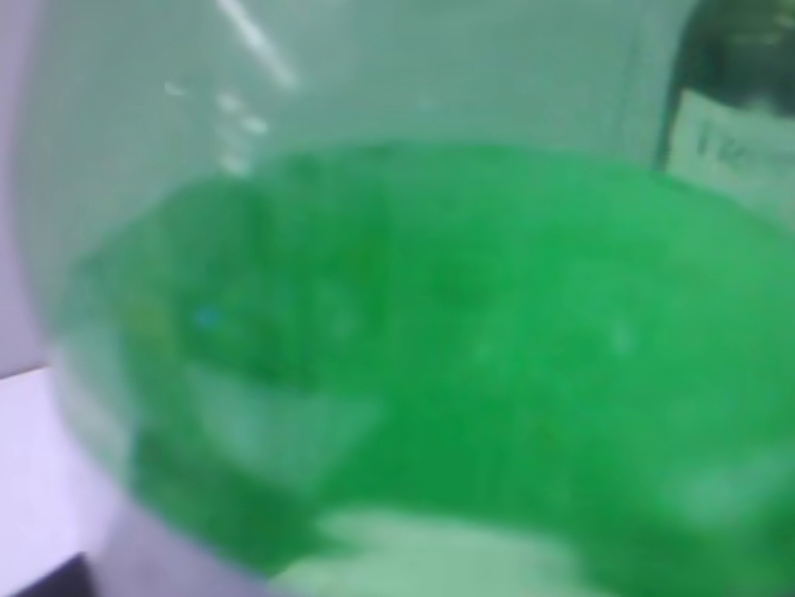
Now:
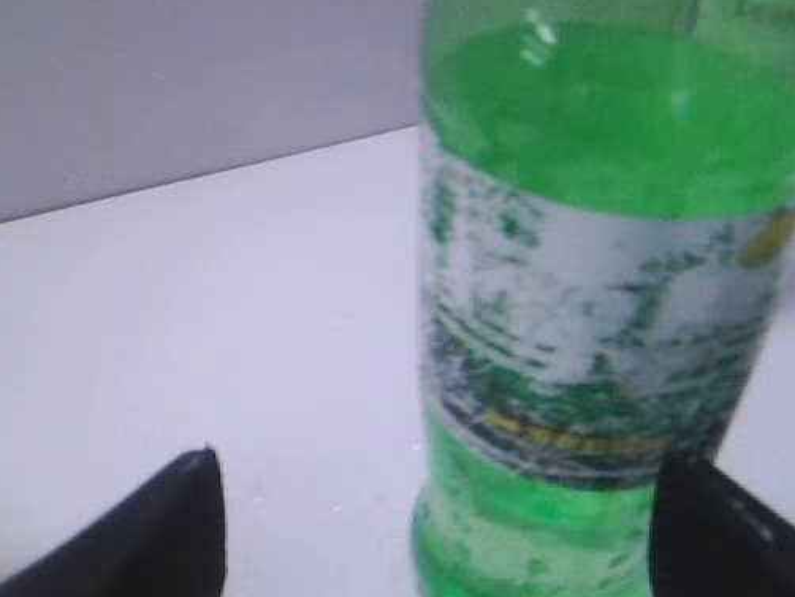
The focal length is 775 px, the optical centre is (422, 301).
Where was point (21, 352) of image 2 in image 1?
out of view
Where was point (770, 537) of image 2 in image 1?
on the gripper
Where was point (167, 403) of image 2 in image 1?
out of view
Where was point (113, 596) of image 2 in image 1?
on the gripper
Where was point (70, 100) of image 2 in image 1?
out of view
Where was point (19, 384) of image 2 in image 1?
out of view
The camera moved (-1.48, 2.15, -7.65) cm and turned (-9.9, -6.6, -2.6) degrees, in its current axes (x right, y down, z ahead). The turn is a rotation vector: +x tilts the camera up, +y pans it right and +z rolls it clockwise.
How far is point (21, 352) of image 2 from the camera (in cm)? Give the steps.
In image 1: out of view, so can't triangulate
Estimated depth ≈ 24.5 cm
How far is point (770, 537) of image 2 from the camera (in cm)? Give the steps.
In image 1: it moves with the camera, so can't triangulate
Estimated depth ≈ 9.1 cm
